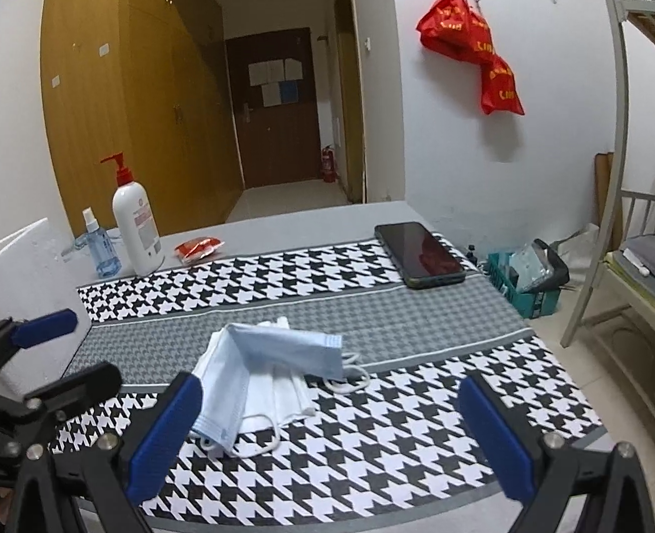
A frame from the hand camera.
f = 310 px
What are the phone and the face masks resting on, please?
A black, white and grey patterned mat
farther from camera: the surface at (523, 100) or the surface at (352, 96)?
The surface at (352, 96).
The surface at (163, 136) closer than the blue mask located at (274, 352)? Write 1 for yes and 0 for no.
0
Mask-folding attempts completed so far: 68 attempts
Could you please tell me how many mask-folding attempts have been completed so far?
So far, 68 attempts have been completed.
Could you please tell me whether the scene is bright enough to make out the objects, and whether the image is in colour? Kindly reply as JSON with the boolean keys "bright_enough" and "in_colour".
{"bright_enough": true, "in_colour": true}
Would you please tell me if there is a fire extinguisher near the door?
Yes, a red one.
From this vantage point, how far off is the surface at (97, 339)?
0.30 meters.
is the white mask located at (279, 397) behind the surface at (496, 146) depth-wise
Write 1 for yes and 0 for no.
0
